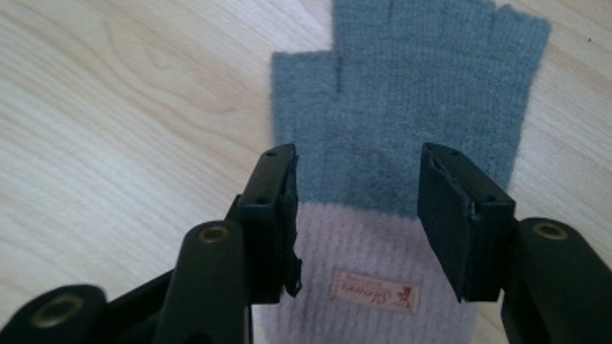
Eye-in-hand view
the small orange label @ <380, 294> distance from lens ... 14 cm
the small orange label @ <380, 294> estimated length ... 3 cm
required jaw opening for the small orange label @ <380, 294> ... 1 cm
